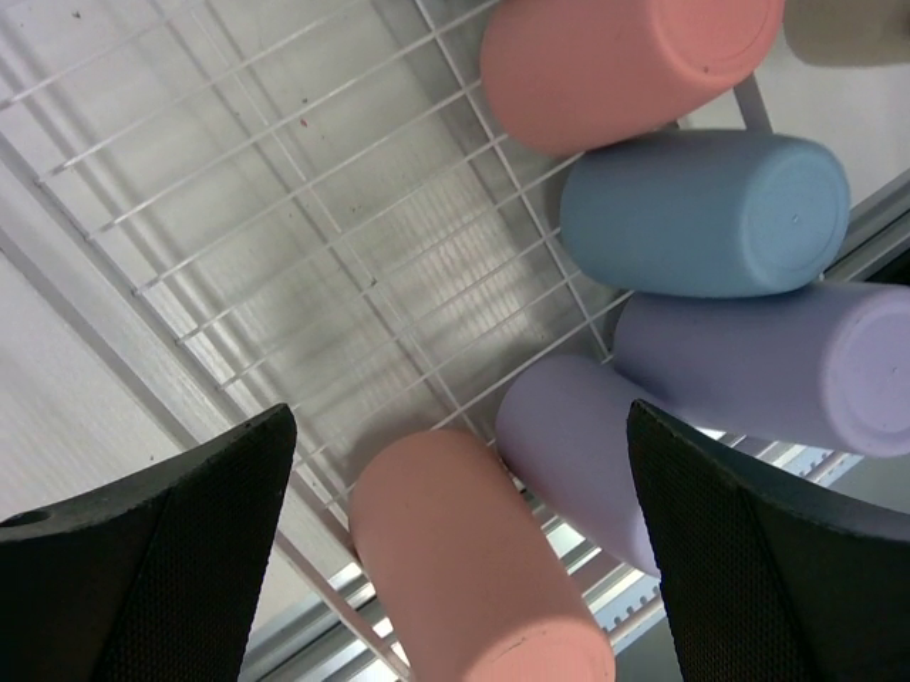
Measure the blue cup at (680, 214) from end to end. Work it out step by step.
Real size ≈ 11.8 cm
Endpoints: (560, 214), (848, 214)
Size in the image = 848 - 560 = 288 px
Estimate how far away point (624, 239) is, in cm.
23.7
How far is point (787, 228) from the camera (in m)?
0.192
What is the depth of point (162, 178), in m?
0.252
